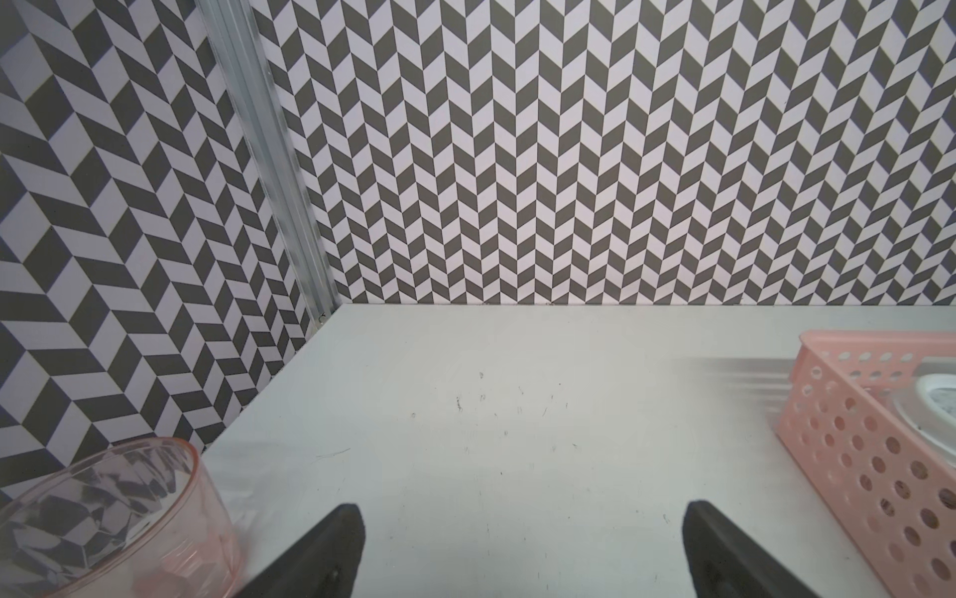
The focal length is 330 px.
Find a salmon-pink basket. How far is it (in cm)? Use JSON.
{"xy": [884, 482], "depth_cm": 18.2}
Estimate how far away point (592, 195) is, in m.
0.418
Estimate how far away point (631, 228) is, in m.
0.434
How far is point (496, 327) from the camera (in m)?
0.413
